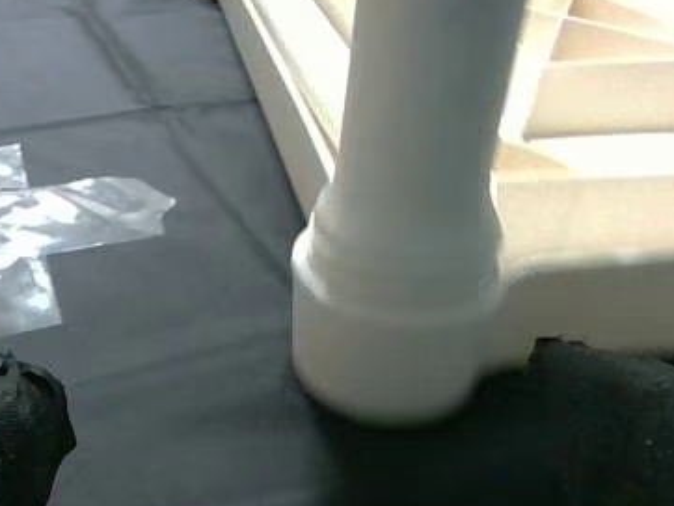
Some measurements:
> What's the distance from my viewpoint to point (272, 192) in centimeters? Number only.
32.0
> what depth is point (485, 218) at
In centimeters, please. Number only.
17.7
> Tell me the distance from the viewpoint to point (419, 114). In centimeters, please. Number only.
16.0
> How far is point (51, 151) from me, looking through this camera in centimeters? Number only.
34.0
> In this picture, how far from the camera is point (444, 201) in centimeters? Number only.
17.1
> Need to know the nearer one: point (88, 110) or point (578, 391).
point (578, 391)
> Point (272, 192) to point (444, 201), how far in centimeters? Number only.
15.8
